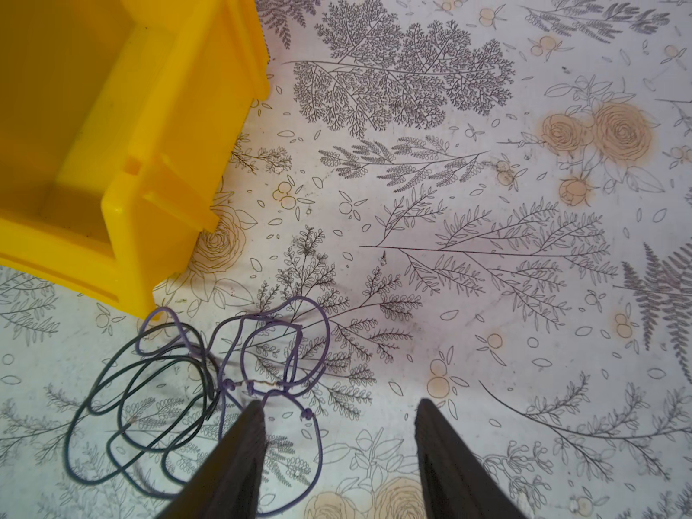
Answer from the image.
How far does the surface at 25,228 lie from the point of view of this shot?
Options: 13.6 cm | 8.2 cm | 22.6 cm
13.6 cm
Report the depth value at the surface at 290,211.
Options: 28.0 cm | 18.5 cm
18.5 cm
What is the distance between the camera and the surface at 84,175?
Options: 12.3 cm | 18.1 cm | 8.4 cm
18.1 cm
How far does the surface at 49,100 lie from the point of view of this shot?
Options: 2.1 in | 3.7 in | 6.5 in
6.5 in
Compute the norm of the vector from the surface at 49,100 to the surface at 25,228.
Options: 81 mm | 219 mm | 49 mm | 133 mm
81 mm
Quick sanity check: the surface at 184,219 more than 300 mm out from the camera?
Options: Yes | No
No
